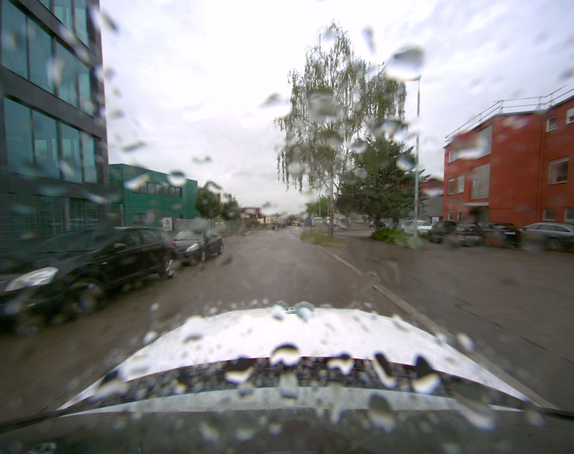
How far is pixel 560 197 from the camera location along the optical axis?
48.0 ft

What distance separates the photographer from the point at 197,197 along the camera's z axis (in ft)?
110

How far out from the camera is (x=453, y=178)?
74.2ft

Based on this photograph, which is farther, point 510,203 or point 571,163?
point 510,203

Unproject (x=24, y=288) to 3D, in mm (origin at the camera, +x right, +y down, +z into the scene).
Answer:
(-3984, 927, 3213)

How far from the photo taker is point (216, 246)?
10186 millimetres

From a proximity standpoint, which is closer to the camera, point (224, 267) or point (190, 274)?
point (190, 274)

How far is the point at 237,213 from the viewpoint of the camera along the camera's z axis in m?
44.8

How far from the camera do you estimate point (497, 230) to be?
12.7m

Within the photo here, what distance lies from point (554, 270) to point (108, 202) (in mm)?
21665

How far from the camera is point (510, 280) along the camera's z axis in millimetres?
5189

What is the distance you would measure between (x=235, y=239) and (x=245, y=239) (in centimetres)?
128

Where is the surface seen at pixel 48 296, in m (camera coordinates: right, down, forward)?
(-3.72, 1.07, 3.29)

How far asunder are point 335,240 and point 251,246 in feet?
19.5

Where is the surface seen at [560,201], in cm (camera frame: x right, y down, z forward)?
(1830, -164, 1457)

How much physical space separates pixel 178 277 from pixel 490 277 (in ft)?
28.1

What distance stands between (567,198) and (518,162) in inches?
149

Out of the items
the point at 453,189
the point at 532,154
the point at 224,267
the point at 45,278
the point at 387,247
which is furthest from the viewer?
the point at 453,189

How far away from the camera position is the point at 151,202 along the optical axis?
28.7 m

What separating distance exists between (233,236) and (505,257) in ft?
82.5

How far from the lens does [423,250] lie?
33.6 feet

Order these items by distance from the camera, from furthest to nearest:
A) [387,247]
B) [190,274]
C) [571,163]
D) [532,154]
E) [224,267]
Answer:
[532,154]
[571,163]
[387,247]
[224,267]
[190,274]

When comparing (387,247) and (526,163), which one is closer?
(387,247)
